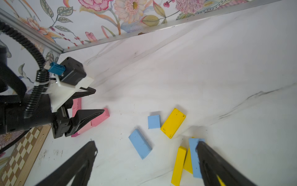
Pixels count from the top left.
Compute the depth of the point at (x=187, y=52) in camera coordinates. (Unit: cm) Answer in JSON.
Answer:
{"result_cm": 30.2}
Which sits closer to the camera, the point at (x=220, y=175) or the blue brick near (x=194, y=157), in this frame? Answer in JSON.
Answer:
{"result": "point at (x=220, y=175)"}
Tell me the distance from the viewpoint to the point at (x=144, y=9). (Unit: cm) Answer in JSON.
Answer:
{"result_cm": 36.5}
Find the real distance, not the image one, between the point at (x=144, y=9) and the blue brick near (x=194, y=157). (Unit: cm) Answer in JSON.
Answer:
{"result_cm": 42.9}
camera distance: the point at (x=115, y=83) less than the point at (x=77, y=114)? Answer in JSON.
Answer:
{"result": false}
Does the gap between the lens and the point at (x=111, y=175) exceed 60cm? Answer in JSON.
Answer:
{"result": false}
